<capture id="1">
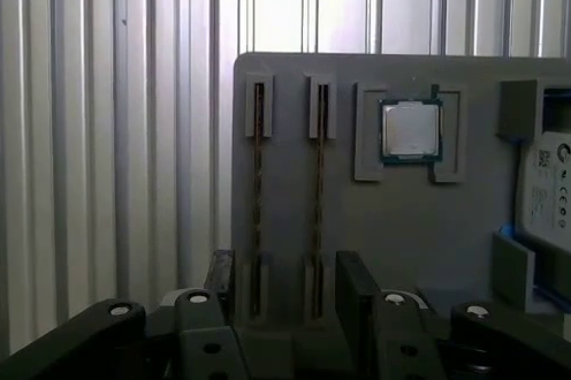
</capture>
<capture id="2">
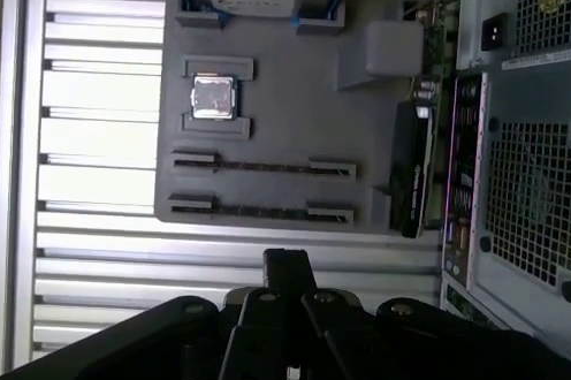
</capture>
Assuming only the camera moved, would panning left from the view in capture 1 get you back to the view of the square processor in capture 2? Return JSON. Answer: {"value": "no"}
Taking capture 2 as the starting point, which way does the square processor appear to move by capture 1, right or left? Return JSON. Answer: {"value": "right"}
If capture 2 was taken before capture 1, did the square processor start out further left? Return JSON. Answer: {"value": "yes"}
